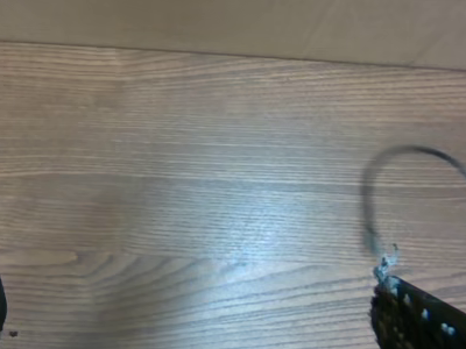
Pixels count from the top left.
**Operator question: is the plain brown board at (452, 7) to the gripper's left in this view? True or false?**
False

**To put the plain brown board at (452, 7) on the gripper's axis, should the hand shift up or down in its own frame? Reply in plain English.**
For pointing at the plain brown board at (452, 7), the required vertical shift in the gripper frame is up.

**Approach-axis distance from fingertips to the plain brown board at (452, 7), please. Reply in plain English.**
The fingertips would draw level with the plain brown board at (452, 7) after a forward move of 34.2 cm.

